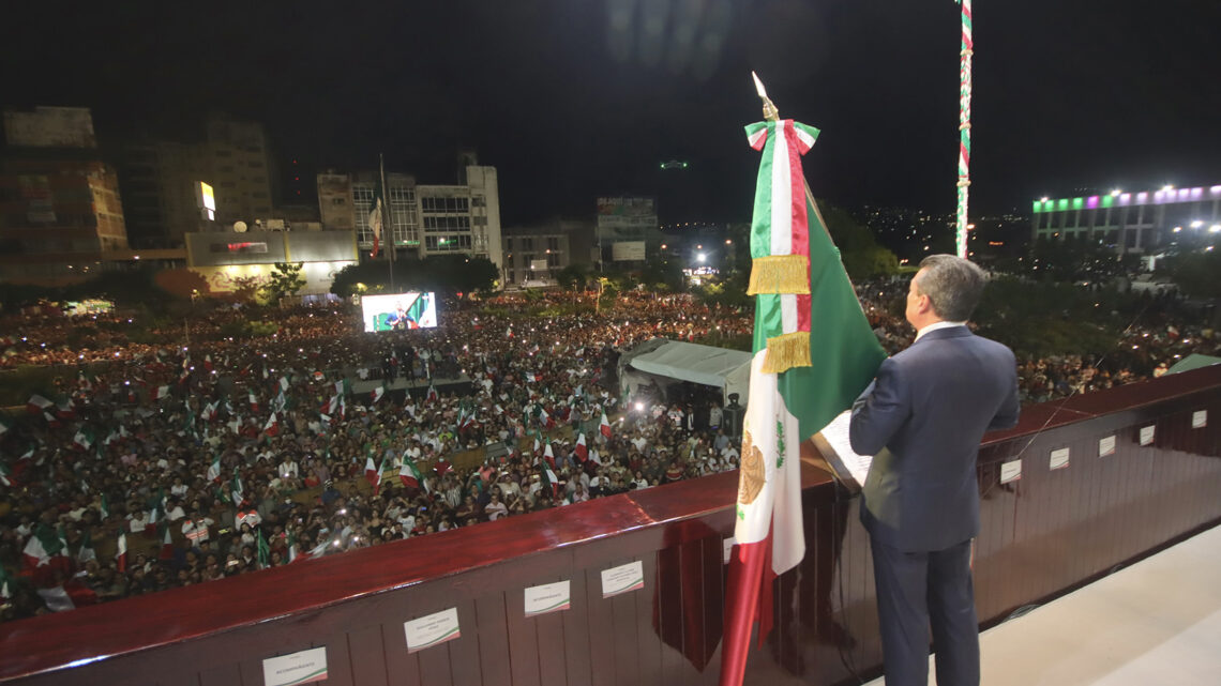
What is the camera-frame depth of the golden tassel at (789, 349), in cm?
173.6
